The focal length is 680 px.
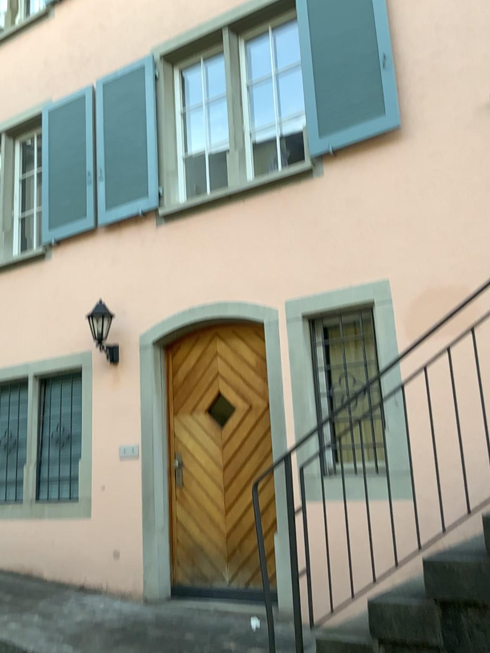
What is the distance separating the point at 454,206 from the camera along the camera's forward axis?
4.33 m

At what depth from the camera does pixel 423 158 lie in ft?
14.7

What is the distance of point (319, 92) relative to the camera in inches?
191

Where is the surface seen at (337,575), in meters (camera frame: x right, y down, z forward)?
(0.59, 1.59, 4.38)

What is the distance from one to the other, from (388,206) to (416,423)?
57.8 inches

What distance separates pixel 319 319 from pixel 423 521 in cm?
153

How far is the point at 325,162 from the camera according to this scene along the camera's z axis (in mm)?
4868

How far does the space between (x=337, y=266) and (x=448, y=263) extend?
0.78m

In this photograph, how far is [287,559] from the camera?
11.3ft

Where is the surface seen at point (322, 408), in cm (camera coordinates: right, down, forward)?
(54, 57, 478)

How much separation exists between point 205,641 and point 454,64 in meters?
4.01

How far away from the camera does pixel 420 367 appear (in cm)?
432

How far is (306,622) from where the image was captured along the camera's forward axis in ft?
11.0

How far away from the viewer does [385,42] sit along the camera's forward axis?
469 cm

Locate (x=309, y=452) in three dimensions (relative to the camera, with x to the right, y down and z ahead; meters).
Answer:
(0.44, 0.86, 4.65)

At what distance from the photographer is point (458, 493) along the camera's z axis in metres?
4.09
